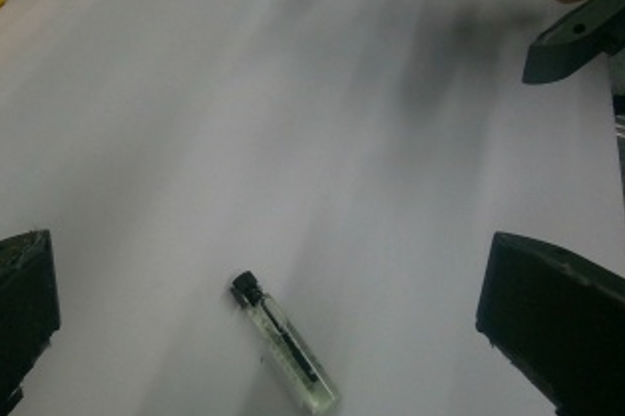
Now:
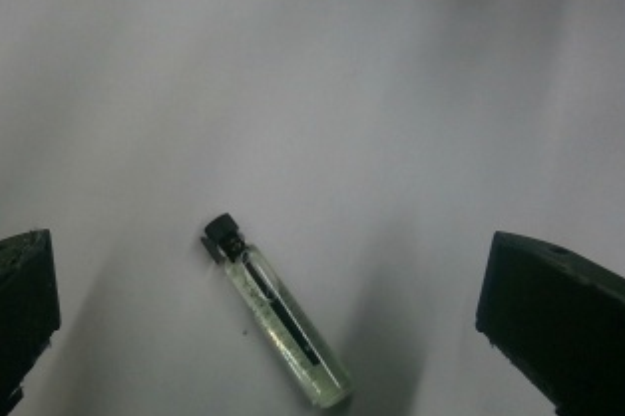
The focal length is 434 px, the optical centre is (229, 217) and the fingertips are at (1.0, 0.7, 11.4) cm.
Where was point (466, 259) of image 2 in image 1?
[435, 303]
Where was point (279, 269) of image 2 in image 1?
[287, 311]
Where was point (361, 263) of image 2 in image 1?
[349, 308]
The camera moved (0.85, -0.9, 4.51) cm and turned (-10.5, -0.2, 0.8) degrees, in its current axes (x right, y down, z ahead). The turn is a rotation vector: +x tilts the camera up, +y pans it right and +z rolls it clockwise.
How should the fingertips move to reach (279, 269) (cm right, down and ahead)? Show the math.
Same point in image 1: (287, 311)
Lens distortion: small
Corrected for the turn = (287, 311) rotated by (10.5, 0.2, -0.8) degrees = (288, 229)
Shift in y = 229 − 269 = -40 px
Pixels from centre = 229 − 217 = 12 px
Depth = (focal length × move down − pixels from centre × move ahead) ÷ shift = (434 × (-0.9) − 12 × 4.51) ÷ (-40) = (-390.6 − 54.12) ÷ (-40) = -444.72 ÷ (-40) = 11.1 cm
Right of the camera = (x − centre x) × depth ÷ focal length = (279 − 229) × 11.1 ÷ 434 = 1.3 cm
Down from the camera = (y − centre y) × depth ÷ focal length = (269 − 217) × 11.1 ÷ 434 = 1.3 cm
Offset = (right, down, depth) − fingertips = (1.3, 1.3, 11.1) − (1.0, 0.7, 11.4) = (0.3, 0.6, -0.3) cm
Would the fingertips close on that exact spot? yes
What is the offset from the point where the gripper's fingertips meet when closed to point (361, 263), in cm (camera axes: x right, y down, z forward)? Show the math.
Same point in image 1: (349, 308)
Lens distortion: small
Corrected for the turn = (349, 308) rotated by (10.5, 0.2, -0.8) degrees = (349, 226)
Shift in y = 226 − 263 = -37 px
Pixels from centre = 226 − 217 = 9 px
Depth = (focal length × move down − pixels from centre × move ahead) ÷ shift = (434 × (-0.9) − 9 × 4.51) ÷ (-37) = (-390.6 − 40.59) ÷ (-37) = -431.19 ÷ (-37) = 11.7 cm
Right of the camera = (x − centre x) × depth ÷ focal length = (361 − 229) × 11.7 ÷ 434 = 3.6 cm
Down from the camera = (y − centre y) × depth ÷ focal length = (263 − 217) × 11.7 ÷ 434 = 1.2 cm
Offset = (right, down, depth) − fingertips = (3.6, 1.2, 11.7) − (1.0, 0.7, 11.4) = (2.6, 0.5, 0.3) cm
Would the fingertips close on that exact spot? maybe
